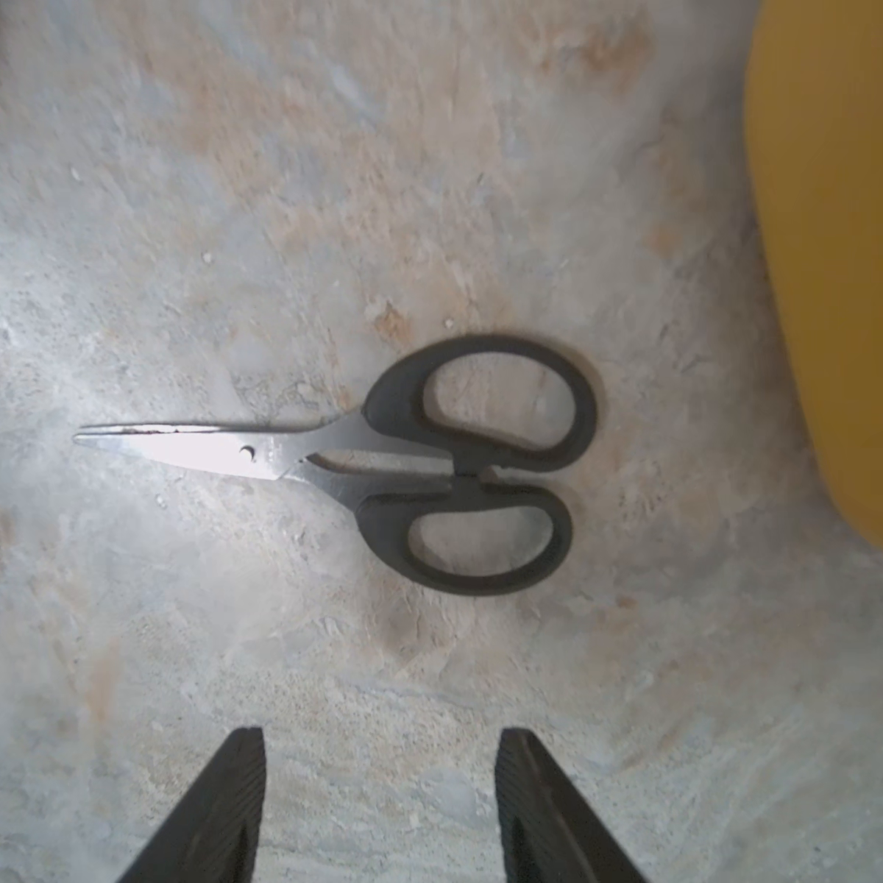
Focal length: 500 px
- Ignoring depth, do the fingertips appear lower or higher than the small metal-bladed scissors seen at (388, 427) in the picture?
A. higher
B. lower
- B
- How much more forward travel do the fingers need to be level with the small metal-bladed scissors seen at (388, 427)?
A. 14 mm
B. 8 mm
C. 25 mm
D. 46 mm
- D
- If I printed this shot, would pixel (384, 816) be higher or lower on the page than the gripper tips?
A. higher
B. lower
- B
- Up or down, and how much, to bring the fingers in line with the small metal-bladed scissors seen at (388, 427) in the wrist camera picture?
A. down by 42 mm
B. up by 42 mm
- B
